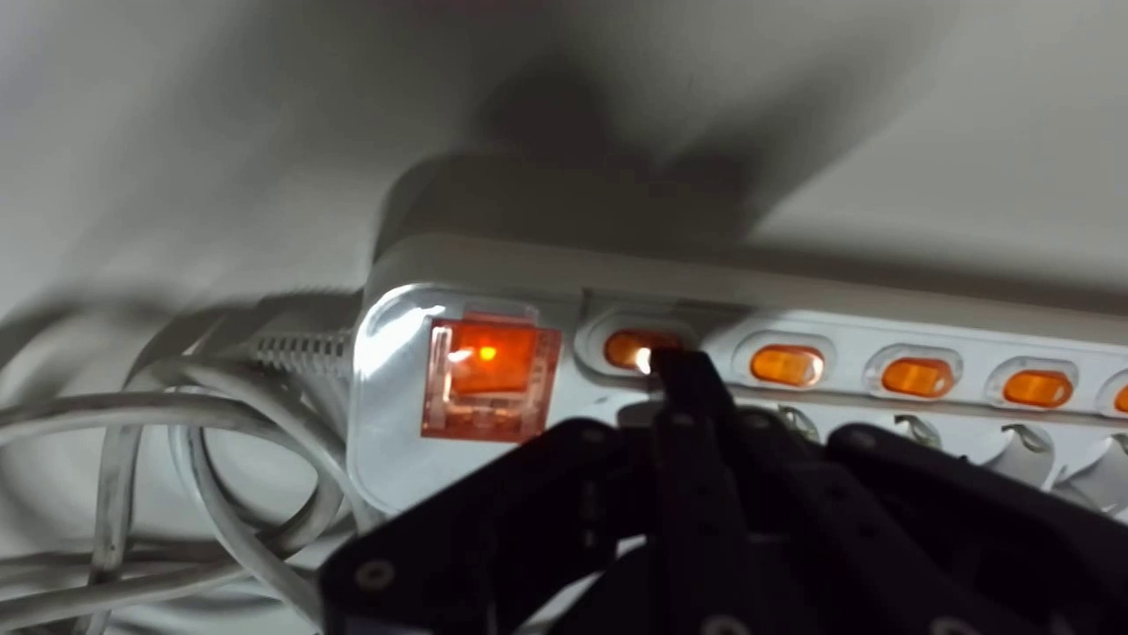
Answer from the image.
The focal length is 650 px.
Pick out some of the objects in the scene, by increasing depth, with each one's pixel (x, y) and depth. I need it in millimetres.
- white power cable: [187, 395], 172 mm
- white power strip: [1074, 450], 211 mm

